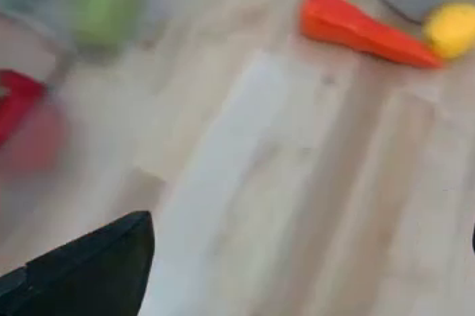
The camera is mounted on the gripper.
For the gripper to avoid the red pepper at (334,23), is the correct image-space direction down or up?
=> down
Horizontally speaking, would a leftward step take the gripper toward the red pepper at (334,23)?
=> no
